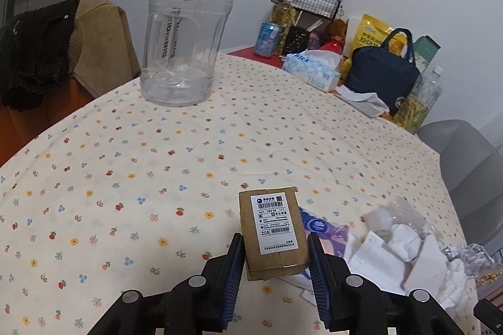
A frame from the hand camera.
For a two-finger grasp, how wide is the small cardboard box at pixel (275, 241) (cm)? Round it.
3 cm, roughly.
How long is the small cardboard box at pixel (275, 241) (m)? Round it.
close to 0.05 m
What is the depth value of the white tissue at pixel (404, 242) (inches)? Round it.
The depth is 7 in.
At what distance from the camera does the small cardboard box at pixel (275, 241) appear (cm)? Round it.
11 cm.
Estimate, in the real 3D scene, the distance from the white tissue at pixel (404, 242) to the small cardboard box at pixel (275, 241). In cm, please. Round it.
Estimated: 15 cm.
